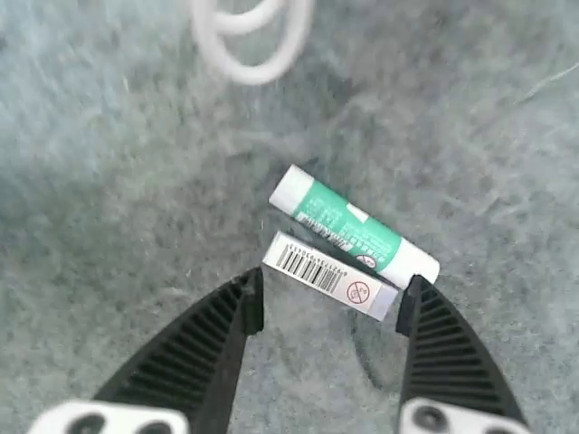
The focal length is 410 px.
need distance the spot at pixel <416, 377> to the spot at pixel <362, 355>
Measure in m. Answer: Around 0.110 meters
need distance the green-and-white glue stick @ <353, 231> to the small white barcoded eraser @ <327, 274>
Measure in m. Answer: Around 0.022 meters
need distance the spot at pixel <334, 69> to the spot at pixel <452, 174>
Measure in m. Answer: Around 0.075 meters
